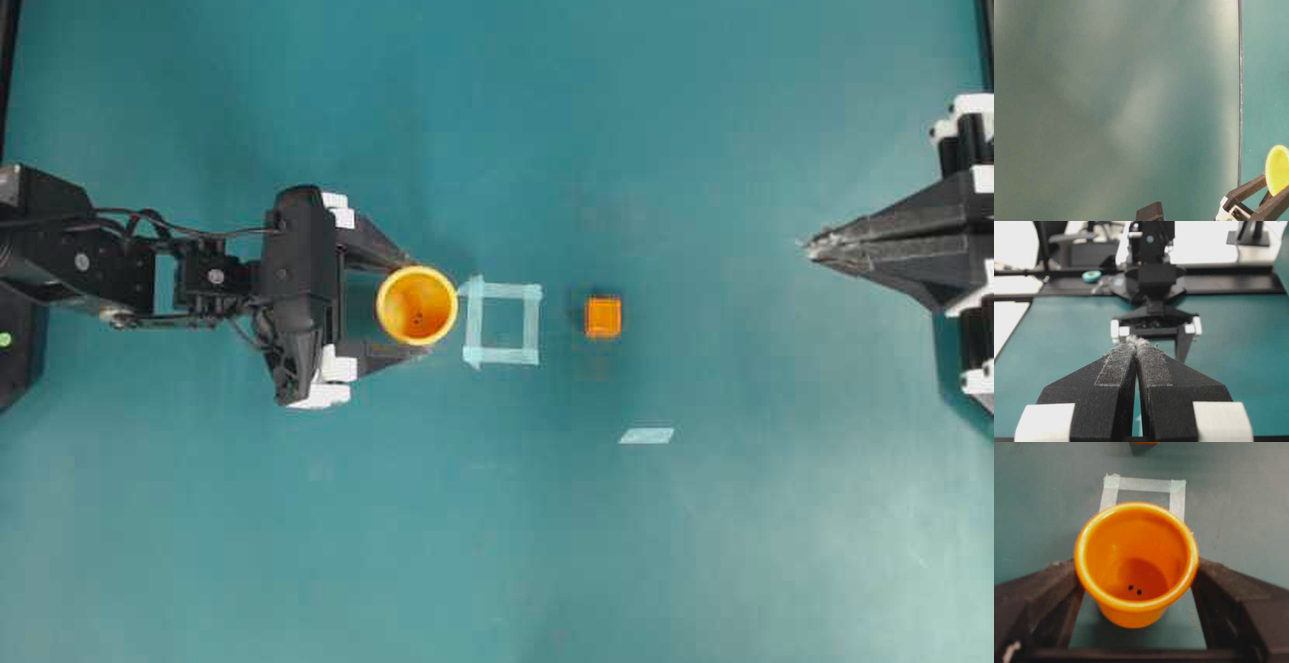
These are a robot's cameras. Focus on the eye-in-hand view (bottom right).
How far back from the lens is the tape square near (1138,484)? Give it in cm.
22.1 centimeters

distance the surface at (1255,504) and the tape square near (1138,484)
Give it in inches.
3.4 inches

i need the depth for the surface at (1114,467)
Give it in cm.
22.9 centimeters

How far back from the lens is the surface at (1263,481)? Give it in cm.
22.0 centimeters

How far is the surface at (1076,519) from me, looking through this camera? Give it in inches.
8.1 inches

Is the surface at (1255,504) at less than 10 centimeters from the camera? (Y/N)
N

